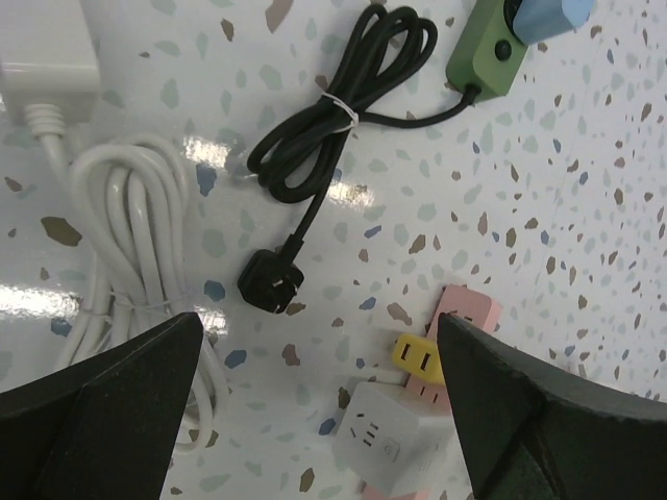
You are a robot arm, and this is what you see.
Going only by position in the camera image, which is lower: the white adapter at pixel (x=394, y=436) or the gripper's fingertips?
the white adapter at pixel (x=394, y=436)

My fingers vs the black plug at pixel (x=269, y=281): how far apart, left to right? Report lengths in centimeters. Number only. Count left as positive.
3.6

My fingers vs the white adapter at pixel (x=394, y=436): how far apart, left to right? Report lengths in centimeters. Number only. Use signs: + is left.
-4.5

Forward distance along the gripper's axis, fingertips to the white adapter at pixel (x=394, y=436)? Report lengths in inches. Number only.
0.4

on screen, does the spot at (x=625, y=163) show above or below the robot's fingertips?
above

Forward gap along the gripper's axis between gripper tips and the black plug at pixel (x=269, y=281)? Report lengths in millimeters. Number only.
79

